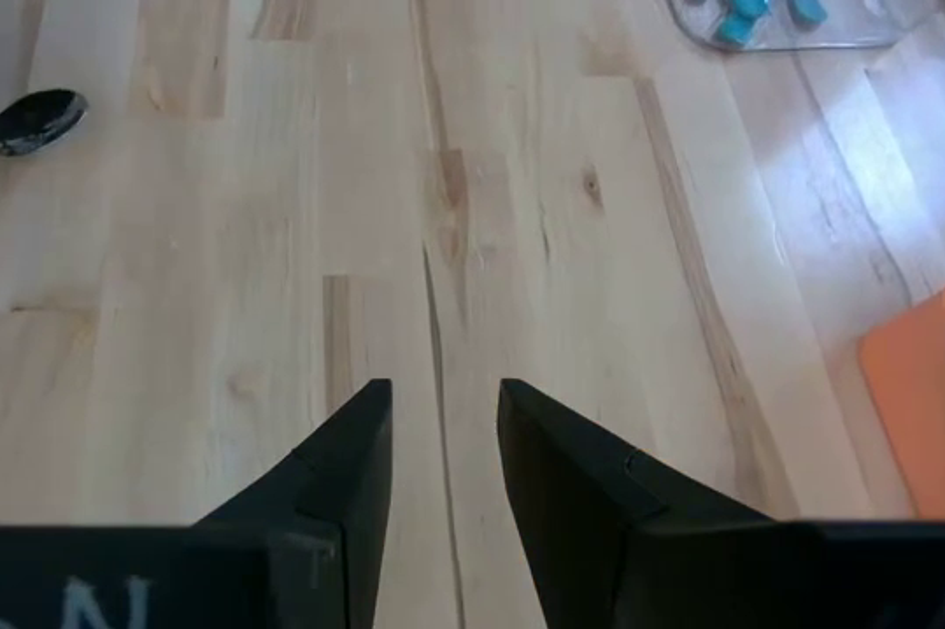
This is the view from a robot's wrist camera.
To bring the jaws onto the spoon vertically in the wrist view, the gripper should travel 50mm up.
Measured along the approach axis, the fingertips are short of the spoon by 163mm.
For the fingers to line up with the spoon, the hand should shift 165mm left.
